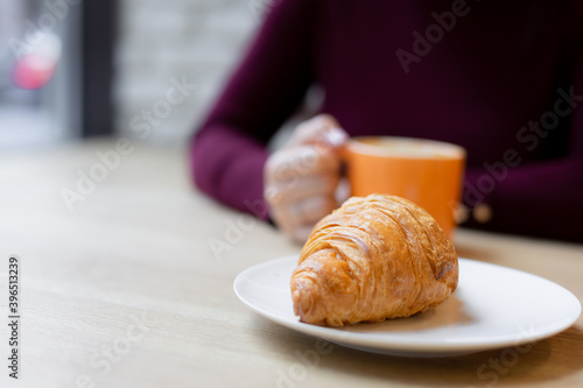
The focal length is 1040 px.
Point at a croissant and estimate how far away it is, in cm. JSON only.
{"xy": [373, 263], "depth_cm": 61.2}
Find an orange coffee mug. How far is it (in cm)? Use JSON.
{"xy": [408, 173], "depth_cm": 81.3}
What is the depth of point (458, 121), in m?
1.06
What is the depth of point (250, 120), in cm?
114.0
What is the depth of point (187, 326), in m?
0.65
